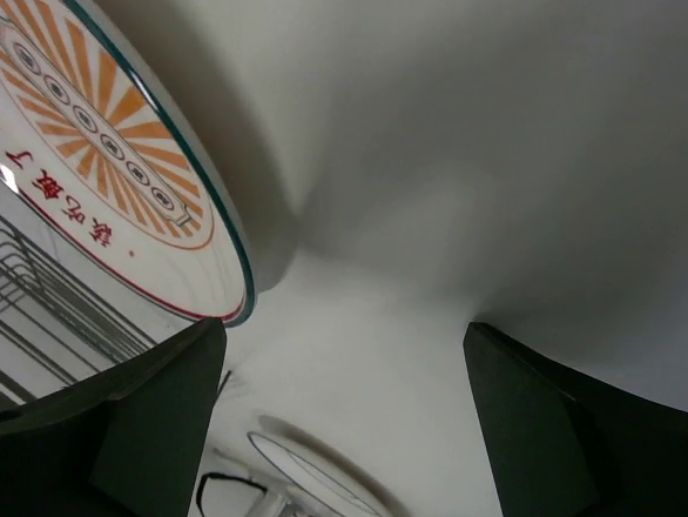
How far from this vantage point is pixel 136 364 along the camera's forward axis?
0.335 feet

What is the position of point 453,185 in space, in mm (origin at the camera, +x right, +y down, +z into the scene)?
(27, -18, 115)

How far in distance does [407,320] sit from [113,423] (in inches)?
4.39

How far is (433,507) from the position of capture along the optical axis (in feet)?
1.096

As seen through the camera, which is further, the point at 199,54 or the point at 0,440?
the point at 199,54

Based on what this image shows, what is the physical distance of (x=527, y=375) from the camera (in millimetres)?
97

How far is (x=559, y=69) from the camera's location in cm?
8.3

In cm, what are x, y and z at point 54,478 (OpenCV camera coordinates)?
(-4.0, 3.1, 6.4)

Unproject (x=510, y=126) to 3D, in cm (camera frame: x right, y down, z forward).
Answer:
(3.5, -2.8, 9.6)

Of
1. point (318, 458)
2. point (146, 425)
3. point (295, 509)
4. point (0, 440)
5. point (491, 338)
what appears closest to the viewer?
point (0, 440)

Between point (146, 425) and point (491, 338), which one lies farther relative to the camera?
point (491, 338)

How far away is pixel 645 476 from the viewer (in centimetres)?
5.8

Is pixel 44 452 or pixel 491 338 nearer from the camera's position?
pixel 44 452

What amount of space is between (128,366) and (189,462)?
0.033 m

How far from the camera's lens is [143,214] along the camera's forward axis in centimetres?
22.1

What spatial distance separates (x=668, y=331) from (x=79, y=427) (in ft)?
0.413

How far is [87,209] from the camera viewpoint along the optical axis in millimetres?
263

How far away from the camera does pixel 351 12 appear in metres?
0.098

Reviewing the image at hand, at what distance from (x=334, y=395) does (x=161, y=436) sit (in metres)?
0.185

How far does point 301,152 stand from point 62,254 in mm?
362

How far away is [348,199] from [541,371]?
0.240 ft

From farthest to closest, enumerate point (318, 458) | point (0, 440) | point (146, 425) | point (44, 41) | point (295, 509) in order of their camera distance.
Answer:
point (295, 509)
point (318, 458)
point (44, 41)
point (146, 425)
point (0, 440)

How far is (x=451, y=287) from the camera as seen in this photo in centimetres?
14.3
